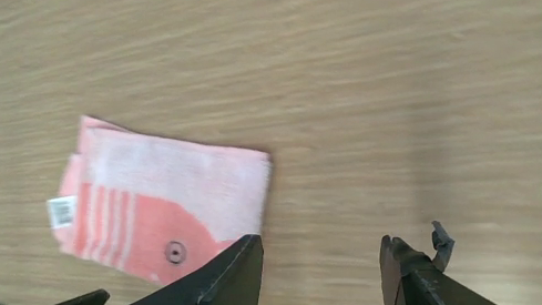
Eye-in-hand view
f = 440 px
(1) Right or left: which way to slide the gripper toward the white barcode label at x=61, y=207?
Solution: Going by the photo, left.
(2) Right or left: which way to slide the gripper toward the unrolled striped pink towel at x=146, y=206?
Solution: Going by the photo, left.
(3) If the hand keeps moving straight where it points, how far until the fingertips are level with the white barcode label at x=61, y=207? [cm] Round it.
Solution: 19 centimetres in the pointing direction.
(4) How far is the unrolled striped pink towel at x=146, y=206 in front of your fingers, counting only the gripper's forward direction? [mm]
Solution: About 161 millimetres, forward only.
